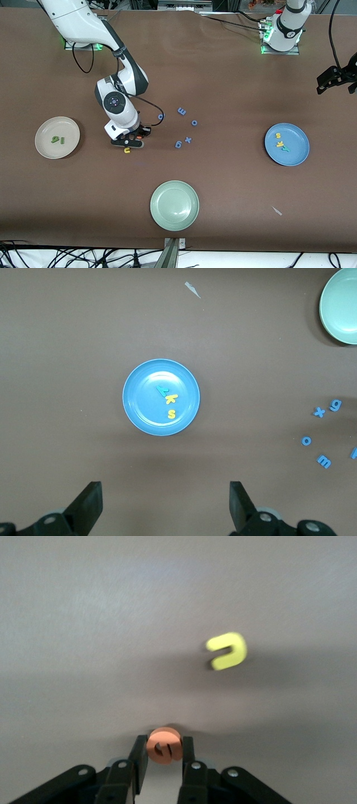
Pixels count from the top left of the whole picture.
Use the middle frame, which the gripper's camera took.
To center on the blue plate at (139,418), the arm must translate left.
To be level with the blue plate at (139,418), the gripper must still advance 403 millimeters.
